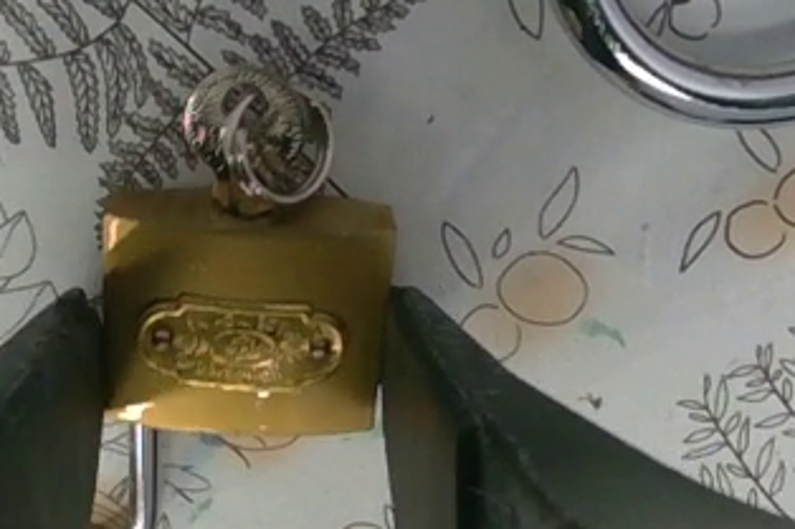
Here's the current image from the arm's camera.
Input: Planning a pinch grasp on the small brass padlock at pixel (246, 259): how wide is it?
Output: Approximately 36 mm
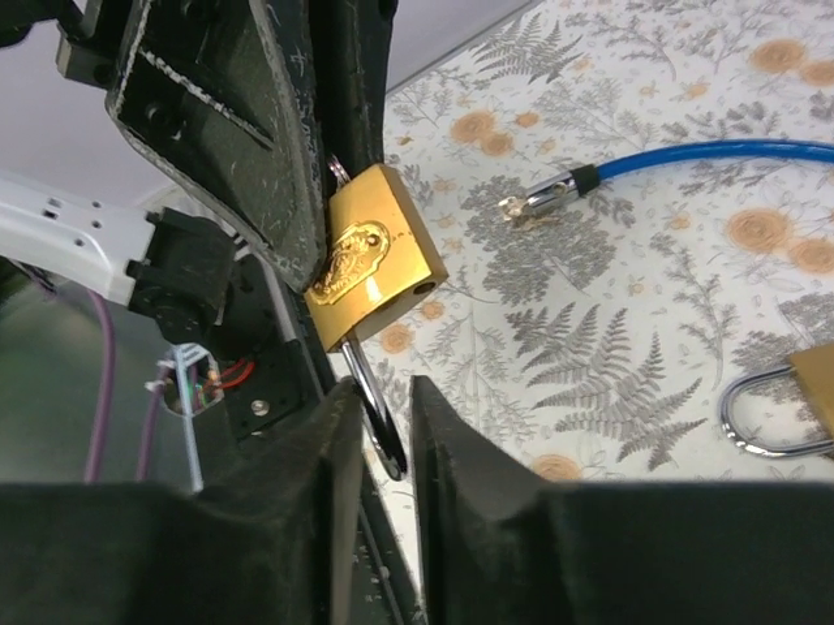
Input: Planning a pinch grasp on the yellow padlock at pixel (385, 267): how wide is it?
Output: Approximately 28 mm
